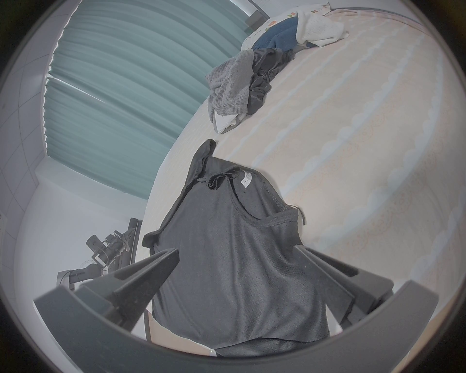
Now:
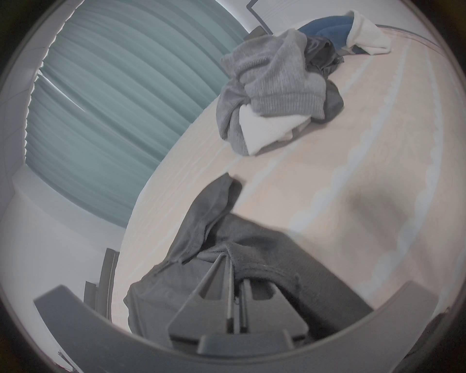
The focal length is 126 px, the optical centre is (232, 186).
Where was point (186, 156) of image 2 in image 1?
[194, 134]
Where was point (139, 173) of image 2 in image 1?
[157, 150]
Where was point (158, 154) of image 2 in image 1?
[171, 132]
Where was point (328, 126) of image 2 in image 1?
[253, 115]
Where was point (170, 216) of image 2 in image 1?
[183, 171]
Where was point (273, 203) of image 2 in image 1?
[221, 154]
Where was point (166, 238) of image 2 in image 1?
[180, 184]
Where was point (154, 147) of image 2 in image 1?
[169, 126]
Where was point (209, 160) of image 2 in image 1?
[205, 137]
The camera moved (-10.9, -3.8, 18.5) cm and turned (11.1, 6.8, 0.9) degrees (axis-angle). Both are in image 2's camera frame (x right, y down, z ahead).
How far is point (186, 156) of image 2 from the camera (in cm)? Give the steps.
In image 1: (194, 134)
Lens distortion: small
Without the rotation = (194, 134) rotated by (-11.1, -6.8, -0.9) degrees = (179, 160)
Parallax in x = 179 - 186 = -7 px, too small to triangulate
Depth by eye ≈ 47.0 cm
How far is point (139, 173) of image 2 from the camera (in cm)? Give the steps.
In image 1: (157, 150)
Lens distortion: too large to triangulate
Depth by eye ≈ 136.7 cm
